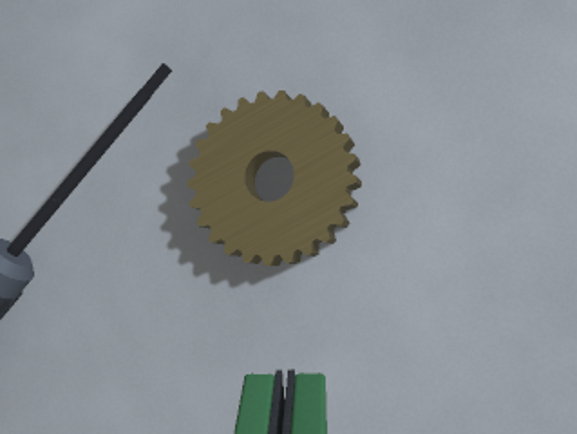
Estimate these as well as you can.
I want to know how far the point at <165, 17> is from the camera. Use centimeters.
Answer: ~19.1 centimeters
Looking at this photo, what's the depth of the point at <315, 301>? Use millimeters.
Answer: ~169 millimeters
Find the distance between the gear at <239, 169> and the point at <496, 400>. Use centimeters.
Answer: ~9.1 centimeters
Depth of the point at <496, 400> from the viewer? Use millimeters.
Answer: ~154 millimeters
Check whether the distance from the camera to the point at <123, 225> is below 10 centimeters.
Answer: nope
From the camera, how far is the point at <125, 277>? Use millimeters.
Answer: ~185 millimeters
